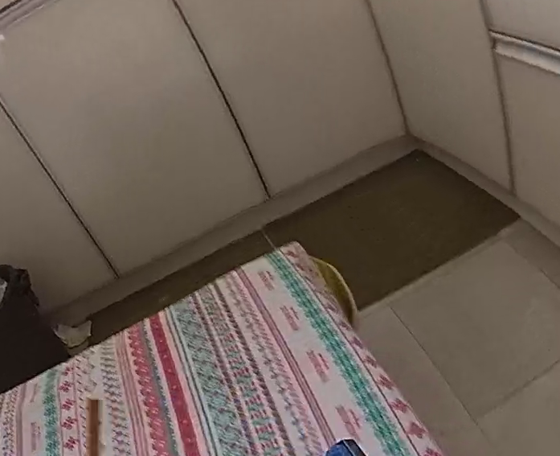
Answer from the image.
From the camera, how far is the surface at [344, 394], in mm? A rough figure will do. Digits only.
415
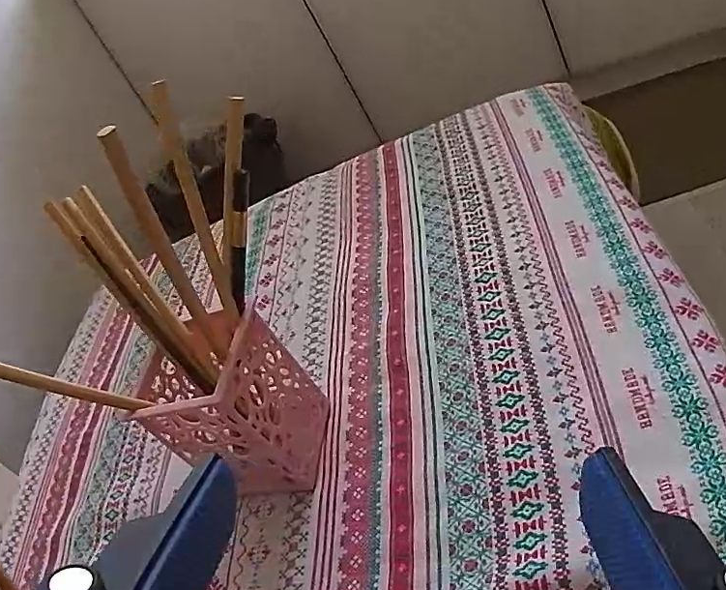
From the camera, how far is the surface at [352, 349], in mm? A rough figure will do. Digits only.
421
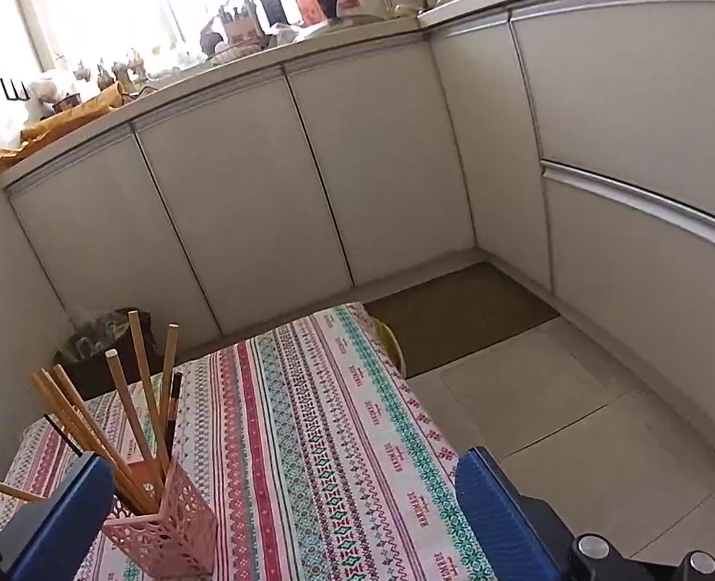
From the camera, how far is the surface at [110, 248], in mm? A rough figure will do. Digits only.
1039
